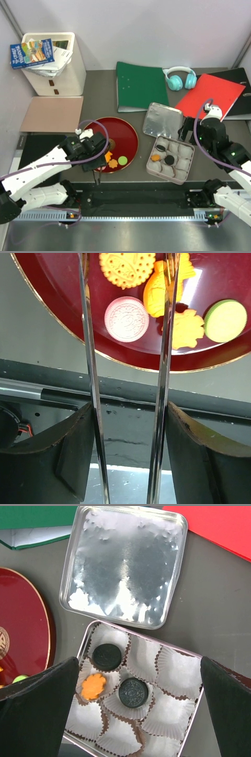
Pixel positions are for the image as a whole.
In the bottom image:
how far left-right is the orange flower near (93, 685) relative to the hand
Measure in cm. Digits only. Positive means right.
-7.6
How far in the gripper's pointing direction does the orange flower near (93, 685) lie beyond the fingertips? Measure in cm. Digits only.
6.4
